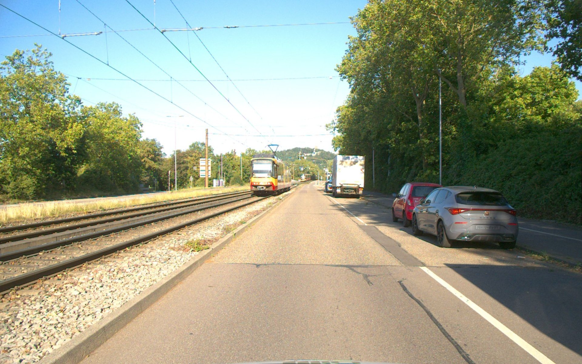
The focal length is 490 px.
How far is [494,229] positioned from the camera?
11053mm

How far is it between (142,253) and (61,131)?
144 ft

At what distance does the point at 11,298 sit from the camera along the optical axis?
6046mm

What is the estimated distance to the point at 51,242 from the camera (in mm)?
11251

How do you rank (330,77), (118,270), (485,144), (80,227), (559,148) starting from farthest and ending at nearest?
(330,77) > (485,144) > (559,148) > (80,227) > (118,270)

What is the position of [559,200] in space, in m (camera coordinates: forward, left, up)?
(17.03, -9.19, -0.70)

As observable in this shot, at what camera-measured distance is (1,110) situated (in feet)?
142

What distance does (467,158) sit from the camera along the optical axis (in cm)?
2820

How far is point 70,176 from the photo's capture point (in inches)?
2229

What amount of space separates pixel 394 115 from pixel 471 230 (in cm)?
3139

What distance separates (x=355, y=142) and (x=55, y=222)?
6054 cm

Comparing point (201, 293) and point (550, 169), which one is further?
point (550, 169)

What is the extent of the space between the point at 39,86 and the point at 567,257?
160ft

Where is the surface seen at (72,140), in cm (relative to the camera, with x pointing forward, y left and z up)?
(4645, 2118, 348)

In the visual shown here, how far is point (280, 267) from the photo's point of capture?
28.1 ft

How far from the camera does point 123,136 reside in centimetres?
6977

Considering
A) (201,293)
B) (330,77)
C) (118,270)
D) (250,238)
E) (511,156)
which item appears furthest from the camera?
(330,77)

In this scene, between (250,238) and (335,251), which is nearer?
(335,251)

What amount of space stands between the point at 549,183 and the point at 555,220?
69.3 inches

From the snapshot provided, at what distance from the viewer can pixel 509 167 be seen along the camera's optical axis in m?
22.0

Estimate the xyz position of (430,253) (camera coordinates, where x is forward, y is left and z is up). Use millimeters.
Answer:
(10832, -2980, -1563)

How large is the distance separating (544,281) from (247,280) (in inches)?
185

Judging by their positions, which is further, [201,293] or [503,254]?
[503,254]
